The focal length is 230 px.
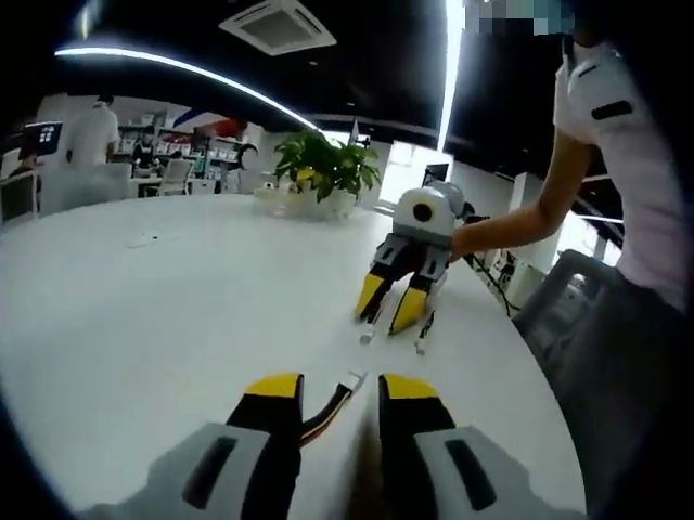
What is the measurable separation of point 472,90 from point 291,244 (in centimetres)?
359.7

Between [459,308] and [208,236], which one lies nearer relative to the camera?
[459,308]

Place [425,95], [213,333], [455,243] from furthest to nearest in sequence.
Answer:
[425,95], [455,243], [213,333]

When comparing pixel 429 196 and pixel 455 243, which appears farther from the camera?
pixel 455 243

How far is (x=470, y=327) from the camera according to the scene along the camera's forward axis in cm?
25.5

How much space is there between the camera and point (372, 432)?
105 millimetres

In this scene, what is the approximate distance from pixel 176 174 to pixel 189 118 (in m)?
3.035

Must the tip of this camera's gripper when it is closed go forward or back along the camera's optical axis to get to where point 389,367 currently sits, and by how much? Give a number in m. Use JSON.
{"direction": "forward", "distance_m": 0.040}

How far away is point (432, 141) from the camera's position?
4466mm

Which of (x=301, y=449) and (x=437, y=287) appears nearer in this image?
(x=301, y=449)

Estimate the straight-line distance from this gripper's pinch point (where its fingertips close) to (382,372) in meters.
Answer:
0.053

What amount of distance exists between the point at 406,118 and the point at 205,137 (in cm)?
396.7

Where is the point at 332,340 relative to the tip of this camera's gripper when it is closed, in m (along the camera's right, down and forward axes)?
(-0.010, 0.010, 0.059)

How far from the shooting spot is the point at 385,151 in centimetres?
500.8

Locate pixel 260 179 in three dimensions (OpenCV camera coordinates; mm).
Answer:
(-617, -636, 1470)

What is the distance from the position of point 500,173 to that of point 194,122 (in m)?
7.384

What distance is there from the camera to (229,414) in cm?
9.3

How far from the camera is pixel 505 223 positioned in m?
0.328

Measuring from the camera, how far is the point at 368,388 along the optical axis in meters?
0.140

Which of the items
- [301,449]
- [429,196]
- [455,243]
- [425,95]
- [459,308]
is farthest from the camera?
[425,95]

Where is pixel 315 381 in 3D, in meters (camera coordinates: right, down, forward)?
(-0.021, 0.075, 0.136)

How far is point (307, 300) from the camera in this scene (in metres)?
0.238

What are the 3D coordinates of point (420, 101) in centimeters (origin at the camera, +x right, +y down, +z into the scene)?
(127.3, -289.9, 304.3)

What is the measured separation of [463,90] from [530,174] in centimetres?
258.1

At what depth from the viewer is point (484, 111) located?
2.511 meters

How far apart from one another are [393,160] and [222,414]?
5688 mm

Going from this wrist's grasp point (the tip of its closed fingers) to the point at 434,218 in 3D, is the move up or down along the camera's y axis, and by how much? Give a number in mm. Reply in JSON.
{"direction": "up", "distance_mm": 107}
